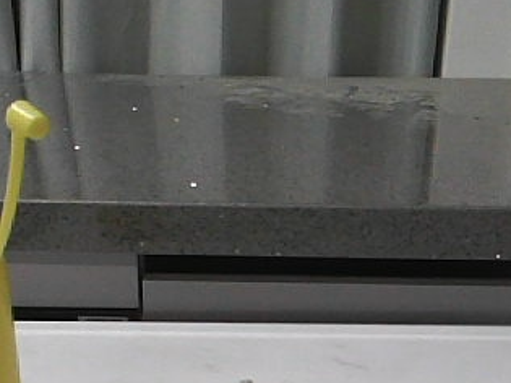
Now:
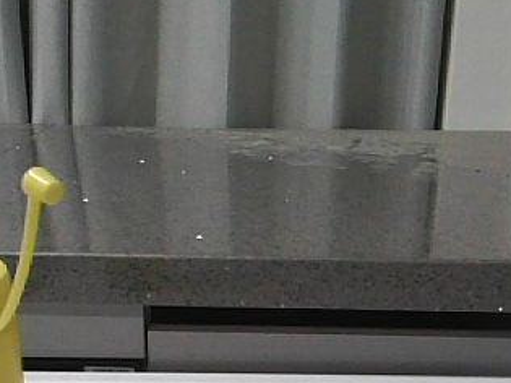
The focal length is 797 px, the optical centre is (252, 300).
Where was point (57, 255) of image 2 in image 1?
[48, 202]
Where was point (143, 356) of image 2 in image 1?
[138, 305]
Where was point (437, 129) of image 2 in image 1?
[436, 76]
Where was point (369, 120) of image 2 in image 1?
[367, 68]
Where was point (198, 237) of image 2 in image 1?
[192, 185]
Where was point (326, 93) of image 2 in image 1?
[323, 40]
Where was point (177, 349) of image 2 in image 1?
[172, 299]
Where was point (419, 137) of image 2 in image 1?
[417, 84]
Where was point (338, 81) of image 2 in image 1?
[335, 28]
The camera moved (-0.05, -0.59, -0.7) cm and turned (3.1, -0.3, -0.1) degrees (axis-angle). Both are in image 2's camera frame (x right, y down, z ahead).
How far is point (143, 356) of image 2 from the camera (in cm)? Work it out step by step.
Match in image 1: (138, 305)
Lens distortion: small
Without the rotation = (138, 305) rotated by (-3.1, 0.3, 0.1) degrees = (142, 348)
Disparity in y = 348 - 356 = -8 px, too small to triangulate
Depth by eye ≈ 63.0 cm
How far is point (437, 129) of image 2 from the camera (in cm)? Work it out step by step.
Match in image 1: (436, 76)
Lens distortion: small
Without the rotation = (436, 76) rotated by (-3.1, 0.3, 0.1) degrees = (438, 122)
Disparity in y = 122 - 129 = -7 px, too small to triangulate
Depth by eye ≈ 120.8 cm
